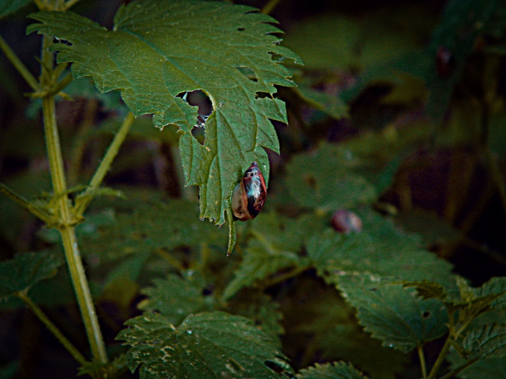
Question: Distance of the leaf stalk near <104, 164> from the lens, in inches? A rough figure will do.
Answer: 7 inches

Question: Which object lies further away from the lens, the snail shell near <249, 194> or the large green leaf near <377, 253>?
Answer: the large green leaf

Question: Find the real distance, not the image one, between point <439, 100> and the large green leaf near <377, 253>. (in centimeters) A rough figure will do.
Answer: 11 centimeters

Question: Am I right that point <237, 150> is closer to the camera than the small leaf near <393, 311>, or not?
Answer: yes

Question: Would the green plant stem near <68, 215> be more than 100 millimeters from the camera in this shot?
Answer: yes

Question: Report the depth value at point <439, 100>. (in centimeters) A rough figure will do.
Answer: 29 centimeters

